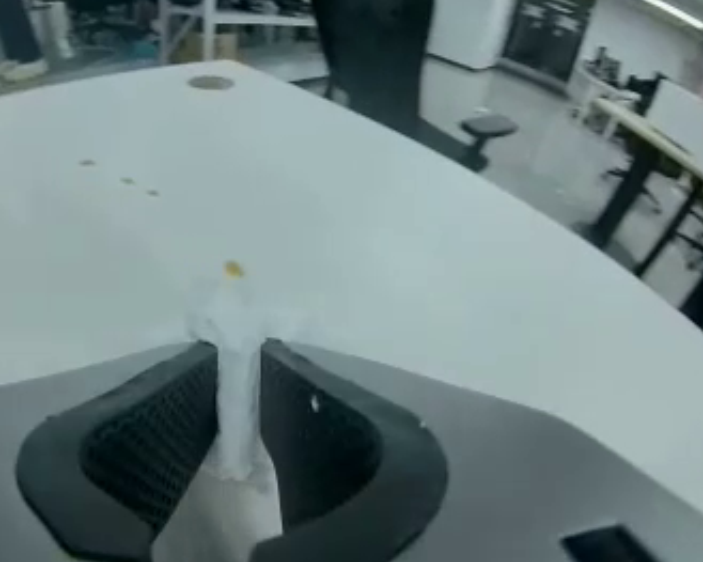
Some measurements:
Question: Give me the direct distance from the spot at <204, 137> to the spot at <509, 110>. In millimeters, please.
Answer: 4606 mm

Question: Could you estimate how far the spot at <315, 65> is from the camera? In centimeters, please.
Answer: 267.8 cm

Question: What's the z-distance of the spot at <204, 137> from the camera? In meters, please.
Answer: 0.211 m

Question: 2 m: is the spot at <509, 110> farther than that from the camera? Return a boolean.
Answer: true

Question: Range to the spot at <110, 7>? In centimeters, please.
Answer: 164.5 cm

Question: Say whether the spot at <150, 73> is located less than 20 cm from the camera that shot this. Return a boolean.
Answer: false

